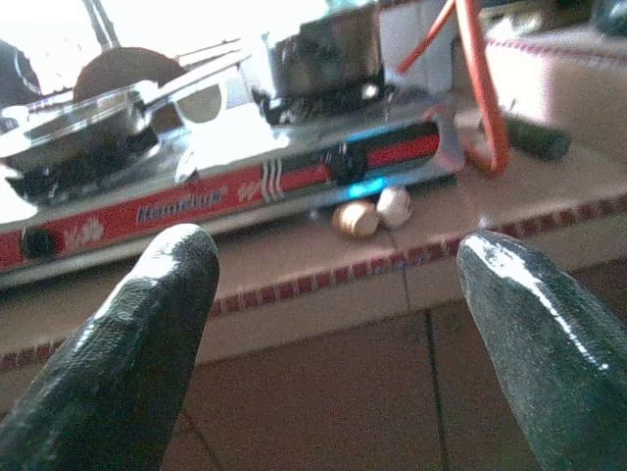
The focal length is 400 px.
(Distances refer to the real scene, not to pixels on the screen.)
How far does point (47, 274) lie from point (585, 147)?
70.6 cm

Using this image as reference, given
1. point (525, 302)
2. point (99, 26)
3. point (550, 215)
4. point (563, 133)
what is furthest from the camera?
point (99, 26)

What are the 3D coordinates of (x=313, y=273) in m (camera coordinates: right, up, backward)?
(-0.004, -0.040, -0.408)

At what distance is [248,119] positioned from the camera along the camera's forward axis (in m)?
0.66

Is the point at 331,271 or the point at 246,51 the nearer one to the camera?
the point at 331,271

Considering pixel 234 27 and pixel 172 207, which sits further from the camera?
pixel 234 27

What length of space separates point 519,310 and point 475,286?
0.066 ft

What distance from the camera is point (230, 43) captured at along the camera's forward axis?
2.761ft

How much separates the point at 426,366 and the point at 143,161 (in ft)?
1.71

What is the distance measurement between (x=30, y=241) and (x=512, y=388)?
56.4 centimetres

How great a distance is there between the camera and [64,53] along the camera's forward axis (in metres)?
0.91

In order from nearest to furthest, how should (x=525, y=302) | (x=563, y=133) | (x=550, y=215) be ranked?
(x=525, y=302)
(x=550, y=215)
(x=563, y=133)

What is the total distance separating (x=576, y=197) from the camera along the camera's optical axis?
40.7 centimetres

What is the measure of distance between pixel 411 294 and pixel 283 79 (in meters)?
0.34

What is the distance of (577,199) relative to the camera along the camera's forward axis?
0.41m

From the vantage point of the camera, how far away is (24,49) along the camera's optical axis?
89.8 cm

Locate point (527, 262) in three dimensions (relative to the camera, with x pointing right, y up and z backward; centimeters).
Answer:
(4.2, -0.6, -7.9)

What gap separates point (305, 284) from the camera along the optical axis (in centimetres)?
40.4

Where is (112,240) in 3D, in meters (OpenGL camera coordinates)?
(-0.259, -0.008, -0.492)

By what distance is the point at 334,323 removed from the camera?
1.399 ft

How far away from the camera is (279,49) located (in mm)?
521

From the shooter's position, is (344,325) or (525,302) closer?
(525,302)

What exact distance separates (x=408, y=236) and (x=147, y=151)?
44.7cm
